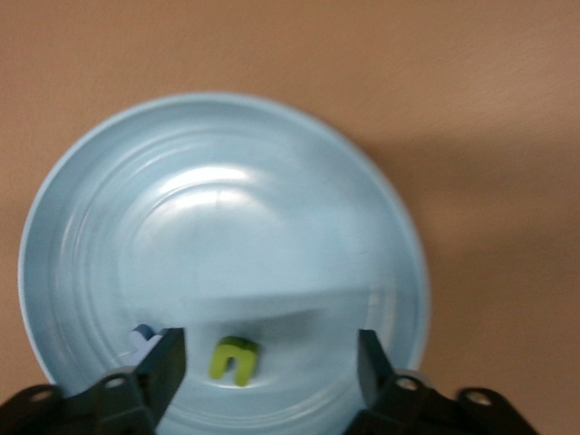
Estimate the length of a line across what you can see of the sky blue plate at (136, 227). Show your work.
Physical span ≈ 19.3 cm
Opposite edges: (18, 264), (423, 264)
Span in the image = 423 - 18 = 405 px
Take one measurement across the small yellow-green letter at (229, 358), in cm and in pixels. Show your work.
Physical span ≈ 2.3 cm
Opposite edges: (213, 353), (254, 366)
Span in the image = √((254 - 213)² + (366 - 353)²) = 43 px
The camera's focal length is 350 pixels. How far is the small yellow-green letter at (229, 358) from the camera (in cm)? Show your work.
Depth = focal length × physical span / span in the image = 350 × 2.3 / 43 = 18.7 cm
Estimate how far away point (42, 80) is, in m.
0.180
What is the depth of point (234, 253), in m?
0.184
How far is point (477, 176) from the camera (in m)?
0.172
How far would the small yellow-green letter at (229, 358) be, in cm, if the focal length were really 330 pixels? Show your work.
Depth = focal length × physical span / span in the image = 330 × 2.3 / 43 = 17.7 cm
